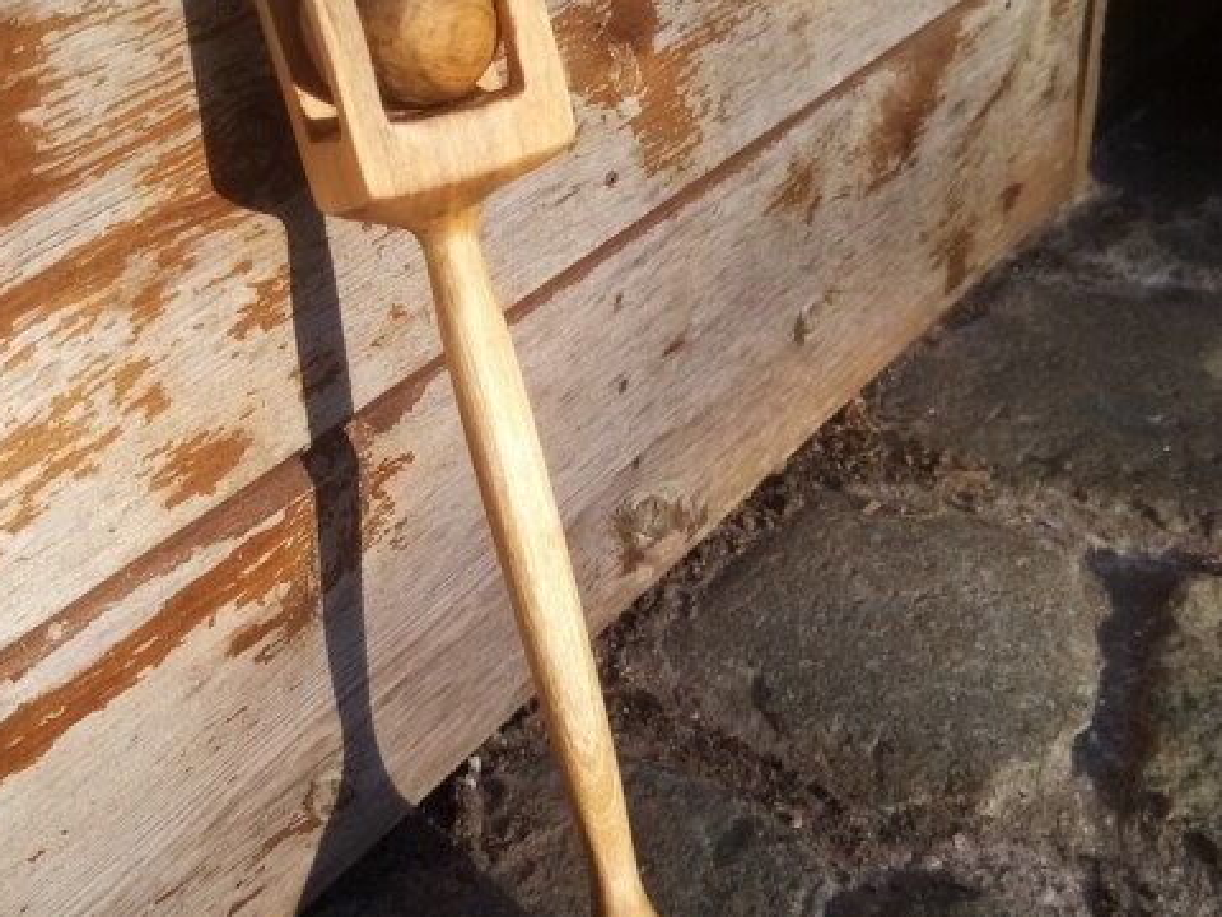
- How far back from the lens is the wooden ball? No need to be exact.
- 0.39 m
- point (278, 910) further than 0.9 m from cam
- no
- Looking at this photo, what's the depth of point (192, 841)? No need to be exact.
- 0.48 m
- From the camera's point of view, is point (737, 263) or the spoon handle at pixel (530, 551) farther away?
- point (737, 263)
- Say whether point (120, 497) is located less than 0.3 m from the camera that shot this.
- no
